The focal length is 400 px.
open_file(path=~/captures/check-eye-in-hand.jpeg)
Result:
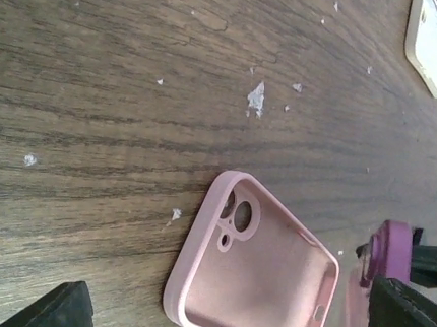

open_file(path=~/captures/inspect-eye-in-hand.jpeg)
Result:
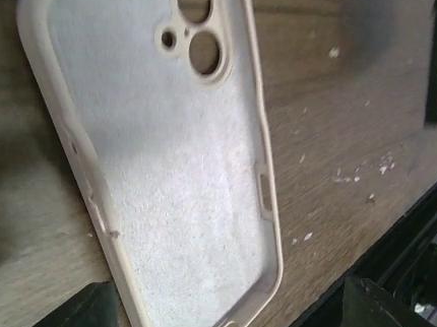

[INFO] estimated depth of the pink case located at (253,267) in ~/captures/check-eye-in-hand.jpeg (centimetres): 22
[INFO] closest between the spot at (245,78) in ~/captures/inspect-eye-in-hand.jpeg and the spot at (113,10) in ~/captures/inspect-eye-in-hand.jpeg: spot at (113,10) in ~/captures/inspect-eye-in-hand.jpeg
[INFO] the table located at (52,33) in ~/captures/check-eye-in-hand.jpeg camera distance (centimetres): 13
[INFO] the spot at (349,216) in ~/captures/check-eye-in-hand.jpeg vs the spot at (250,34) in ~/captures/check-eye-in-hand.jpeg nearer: spot at (250,34) in ~/captures/check-eye-in-hand.jpeg
